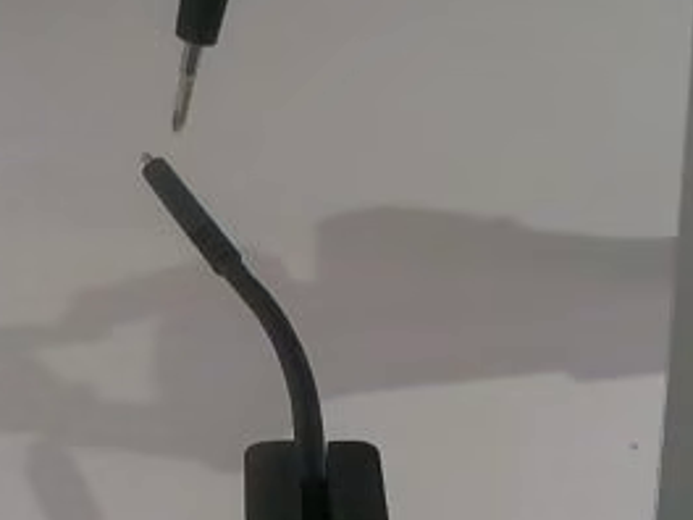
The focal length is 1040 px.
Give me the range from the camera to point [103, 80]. The distance between the lens and point [103, 80] is 506mm.
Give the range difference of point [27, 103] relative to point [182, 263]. The camera's distance to point [27, 103] is greater than its distance to point [182, 263] by 108mm.
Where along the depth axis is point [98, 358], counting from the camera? Seen from the camera, point [98, 358] lies at a depth of 340mm.
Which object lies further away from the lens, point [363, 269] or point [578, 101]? Depth comparison of point [363, 269] and point [578, 101]: the farther is point [578, 101].
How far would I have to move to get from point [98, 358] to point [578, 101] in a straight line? The 3D distance between point [98, 358] and point [578, 101] comes to 243mm.
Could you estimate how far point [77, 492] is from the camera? Point [77, 492] is at a depth of 291mm.
